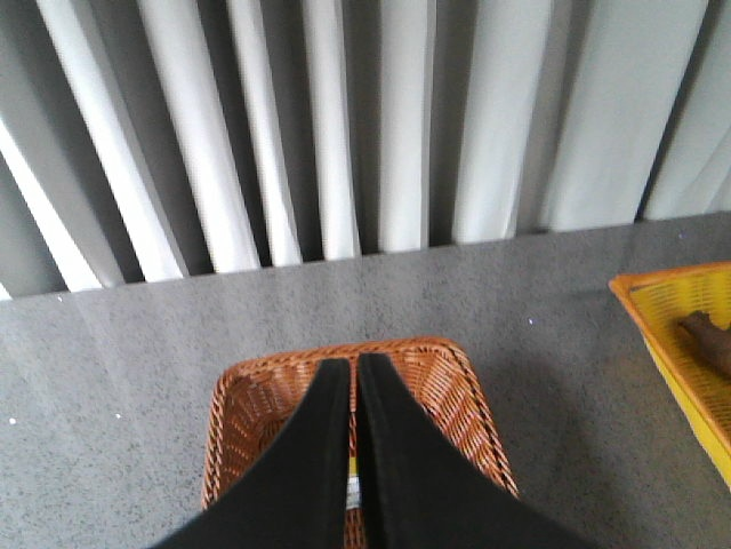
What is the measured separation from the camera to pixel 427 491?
67 mm

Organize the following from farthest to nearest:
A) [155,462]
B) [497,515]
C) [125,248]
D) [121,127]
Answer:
[125,248]
[121,127]
[155,462]
[497,515]

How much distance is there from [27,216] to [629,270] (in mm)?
744

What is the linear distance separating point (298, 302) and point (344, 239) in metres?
0.107

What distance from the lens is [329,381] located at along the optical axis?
10.0cm

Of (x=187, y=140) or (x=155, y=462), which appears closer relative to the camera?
(x=155, y=462)

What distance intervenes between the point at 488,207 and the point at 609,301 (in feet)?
0.615

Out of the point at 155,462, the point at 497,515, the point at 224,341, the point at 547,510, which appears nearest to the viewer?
the point at 497,515

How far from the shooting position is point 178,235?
714 millimetres

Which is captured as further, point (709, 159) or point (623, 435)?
point (709, 159)

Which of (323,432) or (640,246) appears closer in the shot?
(323,432)

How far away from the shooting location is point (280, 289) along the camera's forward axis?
715mm

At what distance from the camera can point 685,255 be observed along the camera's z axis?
2.395 ft

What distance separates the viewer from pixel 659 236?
2.503 ft

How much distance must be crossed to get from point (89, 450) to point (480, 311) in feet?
1.457

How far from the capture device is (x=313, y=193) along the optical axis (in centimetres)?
71.7

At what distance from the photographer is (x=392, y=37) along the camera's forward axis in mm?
580

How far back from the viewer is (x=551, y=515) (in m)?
0.488

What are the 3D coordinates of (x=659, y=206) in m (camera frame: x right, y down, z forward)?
(0.401, -0.058, 0.772)

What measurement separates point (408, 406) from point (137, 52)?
0.603 meters

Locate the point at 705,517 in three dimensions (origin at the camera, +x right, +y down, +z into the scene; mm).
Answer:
(290, 229, 481)

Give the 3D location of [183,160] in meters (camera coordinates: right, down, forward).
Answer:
(-0.213, -0.103, 0.654)

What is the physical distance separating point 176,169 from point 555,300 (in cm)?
48.7
